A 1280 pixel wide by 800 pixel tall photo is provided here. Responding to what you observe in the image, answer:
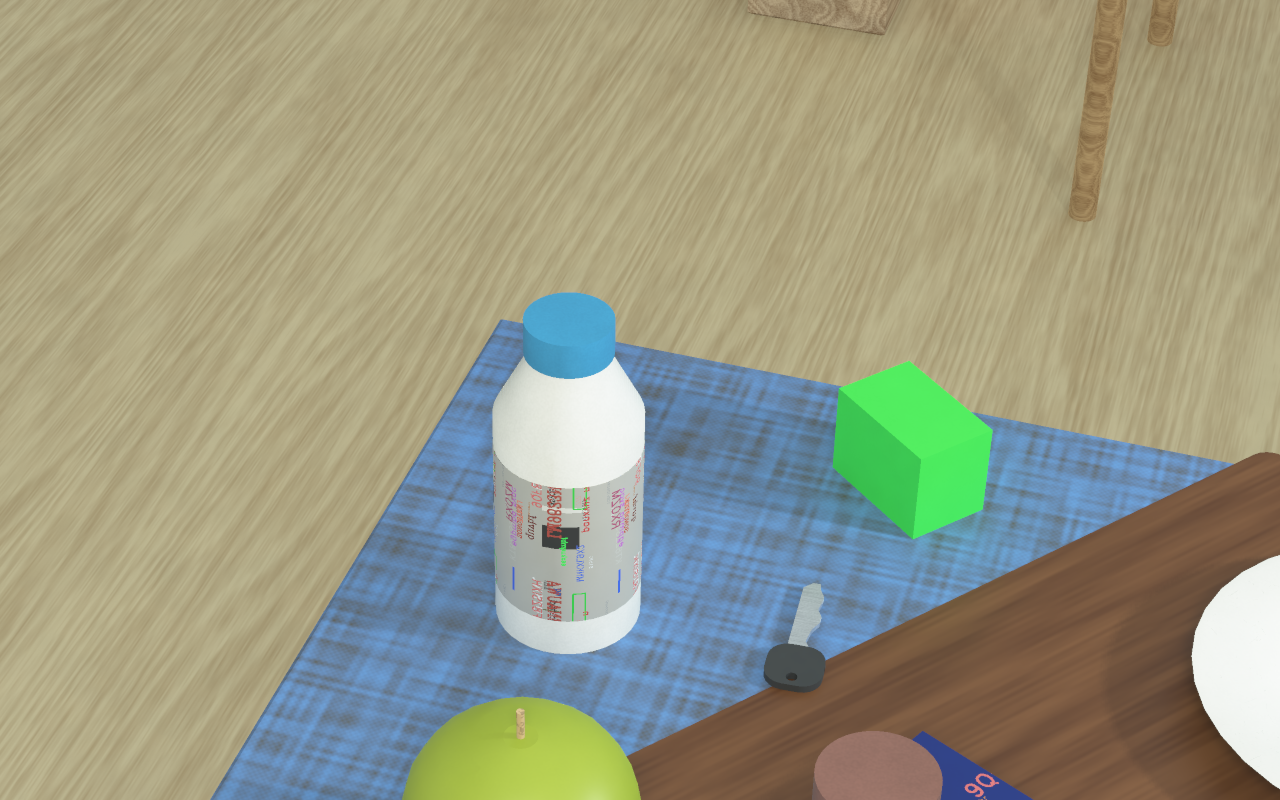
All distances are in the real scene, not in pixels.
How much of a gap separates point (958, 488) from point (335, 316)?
1.632 meters

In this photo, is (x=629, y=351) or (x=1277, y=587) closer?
(x=1277, y=587)

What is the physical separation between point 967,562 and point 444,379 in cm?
154.1

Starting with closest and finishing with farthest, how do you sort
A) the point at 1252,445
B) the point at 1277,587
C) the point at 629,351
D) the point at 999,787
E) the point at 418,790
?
the point at 418,790
the point at 999,787
the point at 1277,587
the point at 629,351
the point at 1252,445

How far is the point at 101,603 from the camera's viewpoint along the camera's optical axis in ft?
7.289

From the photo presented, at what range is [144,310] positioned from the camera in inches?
100.50

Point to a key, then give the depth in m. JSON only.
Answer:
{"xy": [797, 649], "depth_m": 0.923}

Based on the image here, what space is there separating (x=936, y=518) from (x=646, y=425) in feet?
0.396

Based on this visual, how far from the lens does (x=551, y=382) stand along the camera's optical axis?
867mm

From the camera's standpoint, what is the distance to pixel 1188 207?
8.957 feet

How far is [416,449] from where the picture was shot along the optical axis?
2.392 m

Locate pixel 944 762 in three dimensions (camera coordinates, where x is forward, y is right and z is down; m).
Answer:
(0.863, 0.098, 0.116)

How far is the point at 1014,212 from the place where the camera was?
2717mm

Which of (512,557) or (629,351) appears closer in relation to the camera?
(512,557)

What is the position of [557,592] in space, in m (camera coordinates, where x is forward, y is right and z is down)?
(0.906, -0.028, 0.065)

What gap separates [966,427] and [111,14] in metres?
2.198

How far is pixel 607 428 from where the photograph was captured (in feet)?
2.865

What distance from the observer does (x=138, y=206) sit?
2.695 m
